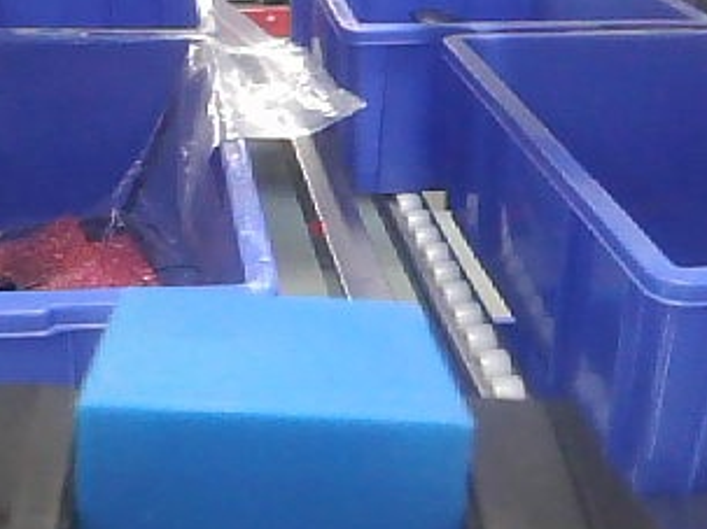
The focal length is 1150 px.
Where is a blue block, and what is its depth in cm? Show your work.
Pixel: (276, 446)
Opposite edges: (80, 515), (460, 525)
Size in pixels = sqrt((460 - 80)**2 + (525 - 515)**2) = 380 px
Actual size ~ 3.2 cm
Distance = focal length * actual size / size in pixels = 1150 * 3.2 / 380 = 9.7 cm
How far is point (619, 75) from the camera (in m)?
1.012
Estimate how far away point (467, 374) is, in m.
0.824
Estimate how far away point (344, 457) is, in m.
0.095
